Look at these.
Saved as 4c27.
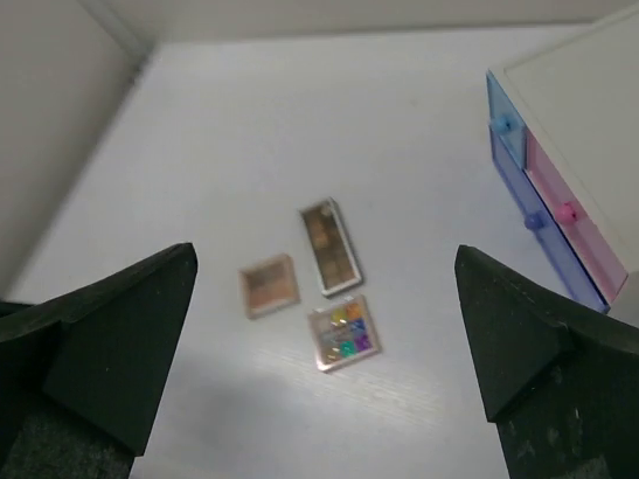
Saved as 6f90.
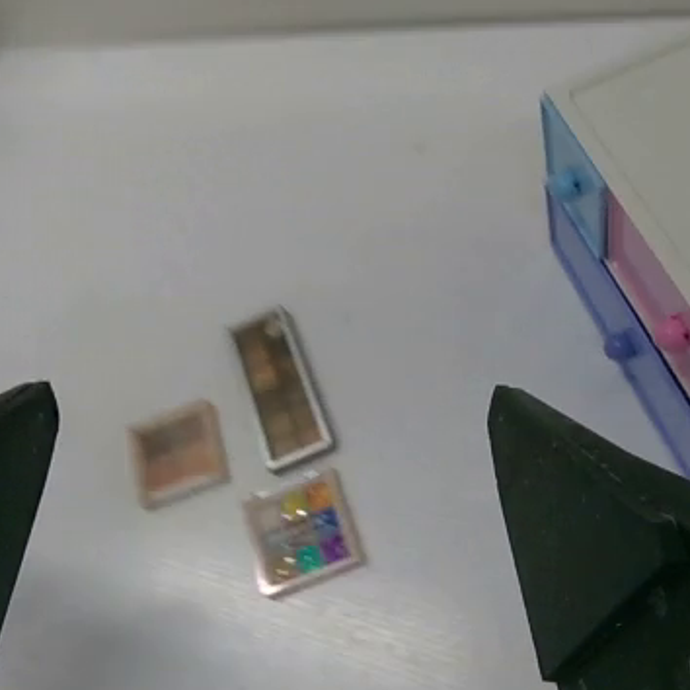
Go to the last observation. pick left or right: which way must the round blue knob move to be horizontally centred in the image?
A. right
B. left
B.
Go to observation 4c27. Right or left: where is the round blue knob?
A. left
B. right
B.
